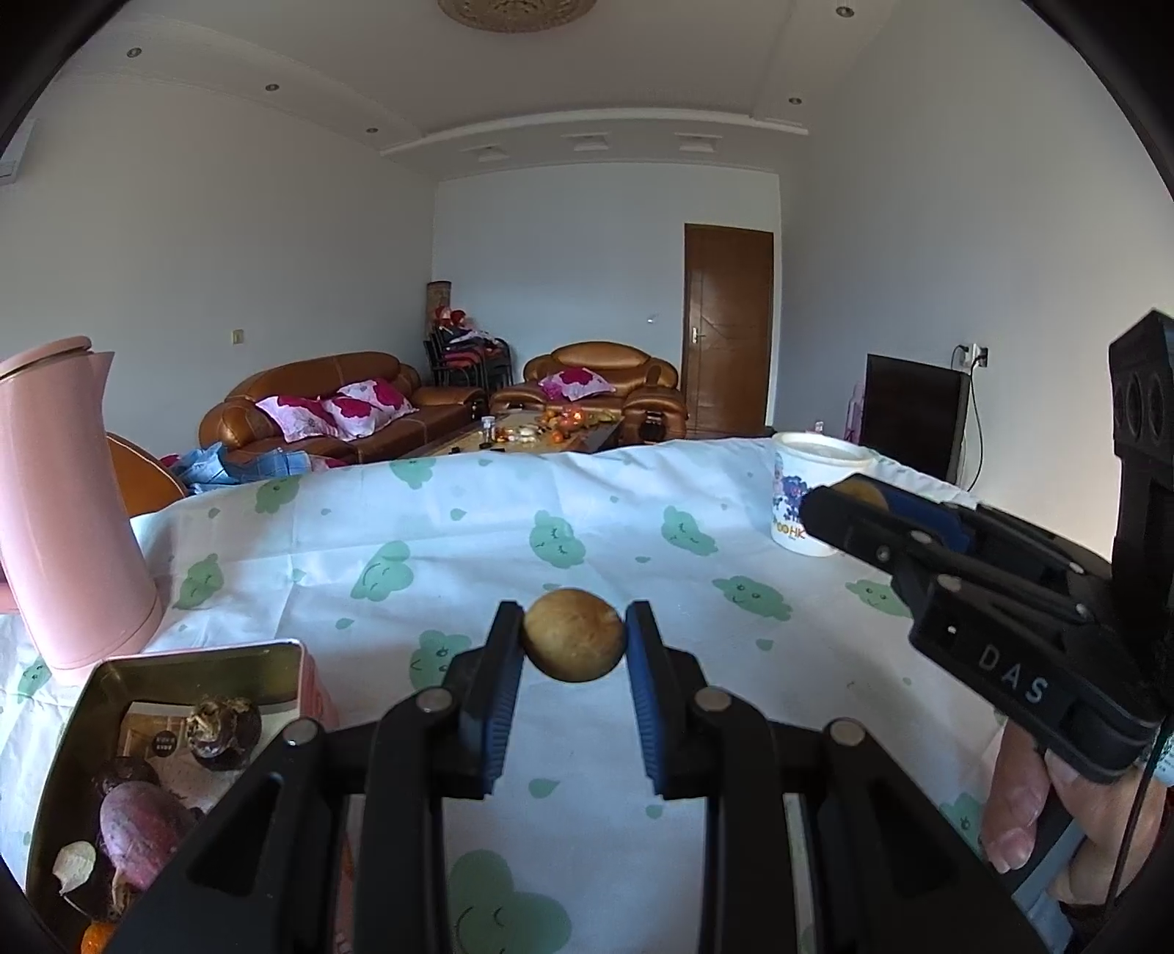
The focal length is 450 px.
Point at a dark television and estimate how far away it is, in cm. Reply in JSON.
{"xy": [915, 405], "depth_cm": 127.9}
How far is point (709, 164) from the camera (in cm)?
330.6
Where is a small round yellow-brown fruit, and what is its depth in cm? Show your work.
Location: (572, 634)
Opposite edges: (523, 635), (624, 635)
Size in pixels = 624 - 523 = 101 px
Physical size ≈ 2.5 cm
Distance = focal length · physical size / size in pixels = 450 · 2.5 / 101 = 11.1 cm
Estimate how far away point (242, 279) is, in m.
1.982
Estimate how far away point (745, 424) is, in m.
4.162
